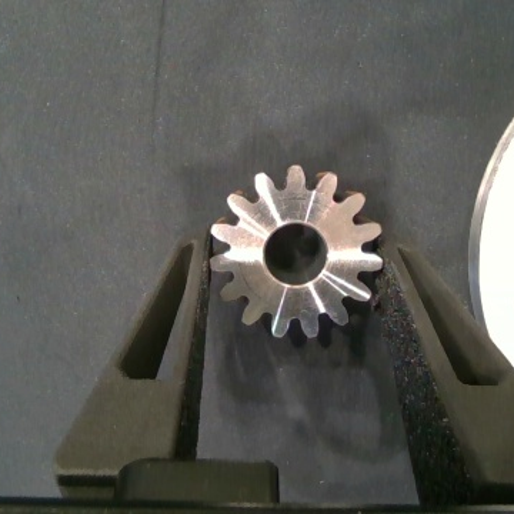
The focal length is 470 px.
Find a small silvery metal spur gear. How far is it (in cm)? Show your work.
Position in the image: (296, 259)
Endpoints: (296, 166), (296, 317)
Apparent size = 317 - 166 = 151 px
True size ≈ 3.9 cm
Distance from the camera = focal length · true size / apparent size = 470 · 3.9 / 151 = 12.1 cm
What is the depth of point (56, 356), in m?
0.14
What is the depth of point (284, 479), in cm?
15.1
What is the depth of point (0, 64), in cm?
13.0
